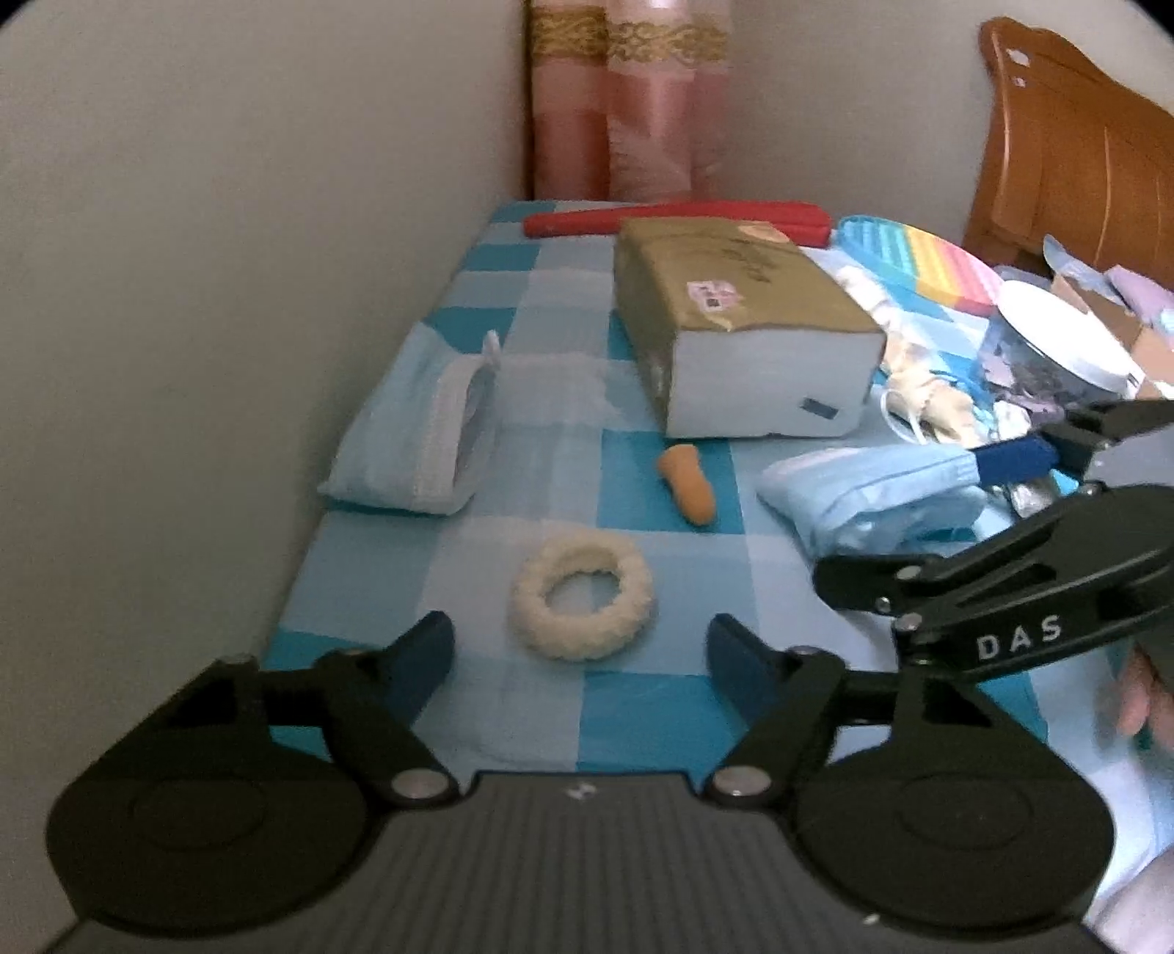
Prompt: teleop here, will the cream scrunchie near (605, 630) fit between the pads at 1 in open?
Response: No.

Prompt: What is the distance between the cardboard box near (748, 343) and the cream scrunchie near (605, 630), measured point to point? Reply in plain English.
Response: Measured point to point, the cardboard box near (748, 343) and the cream scrunchie near (605, 630) are 115 mm apart.

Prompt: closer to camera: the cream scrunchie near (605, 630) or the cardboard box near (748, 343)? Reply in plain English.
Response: Out of the cream scrunchie near (605, 630) and the cardboard box near (748, 343), closest to the camera is the cream scrunchie.

